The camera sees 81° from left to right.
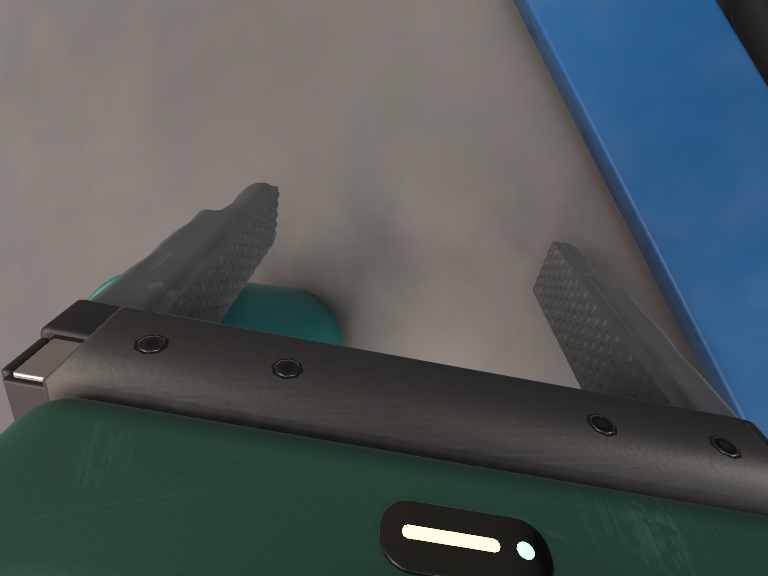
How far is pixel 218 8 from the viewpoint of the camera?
275mm

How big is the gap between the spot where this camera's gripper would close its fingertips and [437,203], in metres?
0.050

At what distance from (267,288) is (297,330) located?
0.082 ft

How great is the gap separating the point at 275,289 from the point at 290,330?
0.028 metres

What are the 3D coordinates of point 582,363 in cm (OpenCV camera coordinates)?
(6.2, 2.3, 13.9)

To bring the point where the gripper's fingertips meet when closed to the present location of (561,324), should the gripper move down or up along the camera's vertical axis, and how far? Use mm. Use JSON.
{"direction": "down", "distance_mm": 32}

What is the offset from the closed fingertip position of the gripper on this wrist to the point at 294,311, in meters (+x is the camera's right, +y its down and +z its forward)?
(-0.051, 0.030, 0.017)

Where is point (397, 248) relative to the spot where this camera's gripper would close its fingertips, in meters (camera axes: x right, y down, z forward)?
(-0.004, -0.001, 0.046)

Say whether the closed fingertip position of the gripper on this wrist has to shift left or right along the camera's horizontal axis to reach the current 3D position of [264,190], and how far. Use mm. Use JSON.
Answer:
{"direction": "left", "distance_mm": 56}

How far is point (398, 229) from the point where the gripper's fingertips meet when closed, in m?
0.048

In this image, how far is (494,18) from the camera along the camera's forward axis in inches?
8.72

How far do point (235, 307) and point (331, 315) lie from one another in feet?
0.255

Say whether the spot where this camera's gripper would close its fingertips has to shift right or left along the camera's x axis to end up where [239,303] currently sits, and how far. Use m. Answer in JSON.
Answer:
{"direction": "left", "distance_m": 0.065}

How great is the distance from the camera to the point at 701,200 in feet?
0.566

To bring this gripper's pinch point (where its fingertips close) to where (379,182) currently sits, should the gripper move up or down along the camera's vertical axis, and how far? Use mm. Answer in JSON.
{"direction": "up", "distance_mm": 36}

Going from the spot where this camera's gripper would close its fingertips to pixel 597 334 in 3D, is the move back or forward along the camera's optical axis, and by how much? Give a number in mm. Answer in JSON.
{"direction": "back", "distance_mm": 51}

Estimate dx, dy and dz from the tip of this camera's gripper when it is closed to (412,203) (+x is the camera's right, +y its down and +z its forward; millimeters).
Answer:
(3, -24, 45)

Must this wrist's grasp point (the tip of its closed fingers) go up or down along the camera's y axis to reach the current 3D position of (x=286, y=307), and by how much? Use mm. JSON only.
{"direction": "down", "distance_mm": 28}

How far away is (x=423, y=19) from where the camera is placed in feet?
0.765

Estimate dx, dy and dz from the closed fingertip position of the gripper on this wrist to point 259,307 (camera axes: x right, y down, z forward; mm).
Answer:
(-60, 27, -7)
